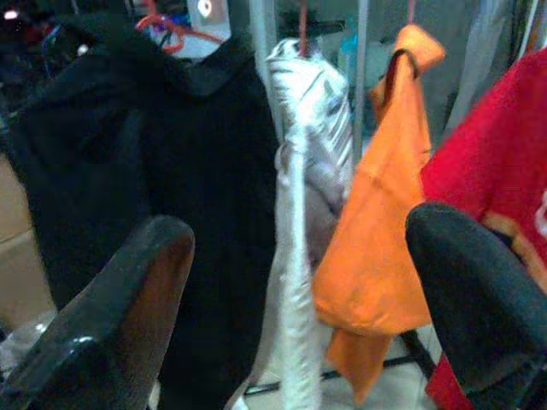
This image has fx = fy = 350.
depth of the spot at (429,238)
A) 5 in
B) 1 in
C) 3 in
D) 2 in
C
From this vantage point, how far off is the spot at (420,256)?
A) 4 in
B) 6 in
A
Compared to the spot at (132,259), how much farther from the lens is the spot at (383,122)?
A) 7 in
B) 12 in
B
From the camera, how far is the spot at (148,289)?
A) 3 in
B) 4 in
A
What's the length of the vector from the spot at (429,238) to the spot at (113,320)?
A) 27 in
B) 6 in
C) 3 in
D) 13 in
C
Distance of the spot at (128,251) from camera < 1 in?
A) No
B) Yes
A
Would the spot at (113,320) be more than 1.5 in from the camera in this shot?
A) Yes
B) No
A
